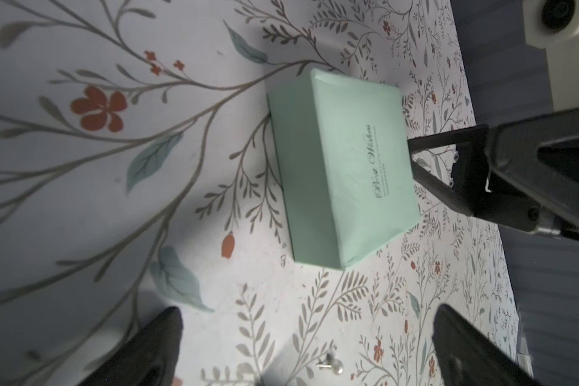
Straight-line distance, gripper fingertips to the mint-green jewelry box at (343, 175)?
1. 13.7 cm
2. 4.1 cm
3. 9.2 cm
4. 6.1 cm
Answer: 4
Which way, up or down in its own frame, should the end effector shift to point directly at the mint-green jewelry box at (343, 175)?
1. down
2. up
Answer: 2
